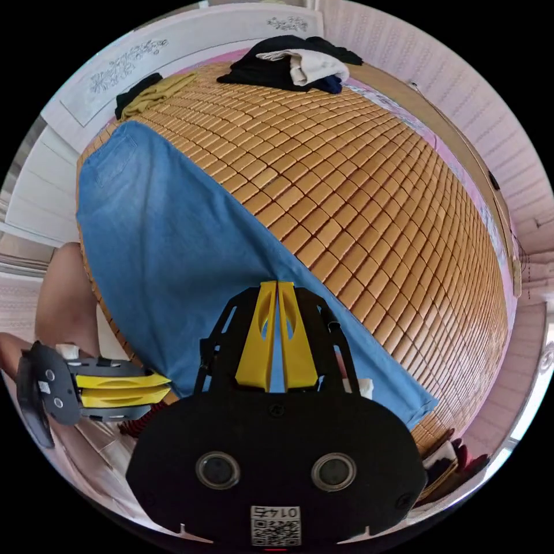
Give me the depth of the spot at (250, 423). In millimeters, please. Number only. Answer: 40
The spot at (248, 410) — depth in millimeters? Number only. Answer: 43
So how far is the spot at (359, 403) from the spot at (314, 401) in millimeters? Number only. Answer: 17
please estimate depth for the spot at (359, 403)
In millimeters, please. Number only. Answer: 43
is the spot at (219, 413) further away than 70 mm from cam Answer: nope
Compute the depth of the spot at (244, 386) in camera coordinates. In millimeters, please. Number only. Answer: 57
How far is the spot at (248, 410) to the spot at (250, 423) in millimeters? Number only. Answer: 4
